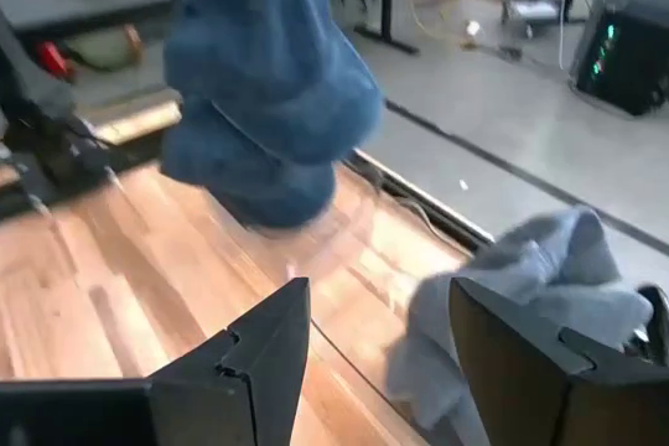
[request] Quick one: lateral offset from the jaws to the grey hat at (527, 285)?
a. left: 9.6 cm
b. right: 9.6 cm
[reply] b.
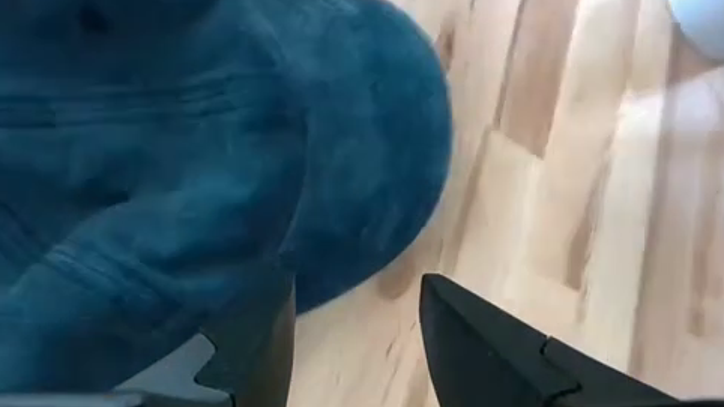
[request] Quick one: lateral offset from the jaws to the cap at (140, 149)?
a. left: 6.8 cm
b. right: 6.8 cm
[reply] a.
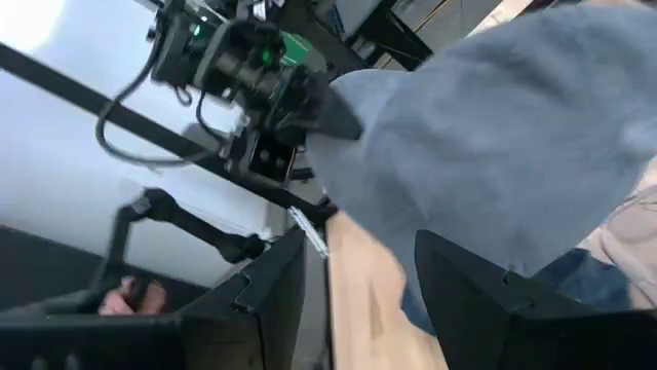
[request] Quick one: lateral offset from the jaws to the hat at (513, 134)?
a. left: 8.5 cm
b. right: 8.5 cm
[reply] b.
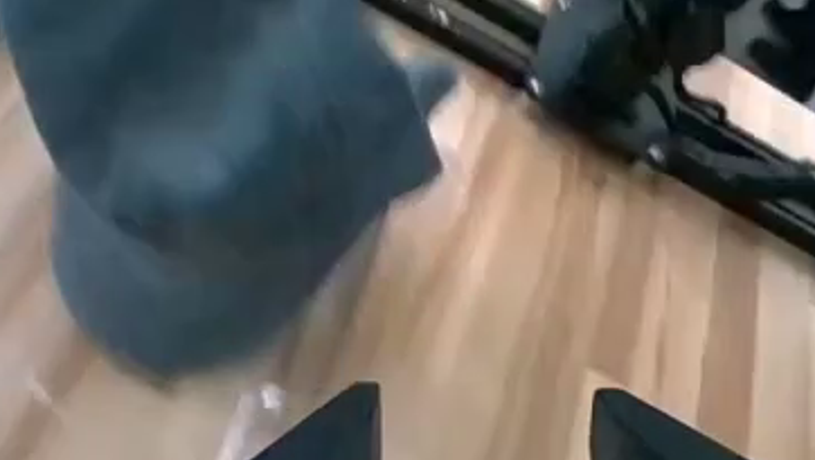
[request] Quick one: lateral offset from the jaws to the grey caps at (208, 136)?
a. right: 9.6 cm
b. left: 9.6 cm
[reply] b.
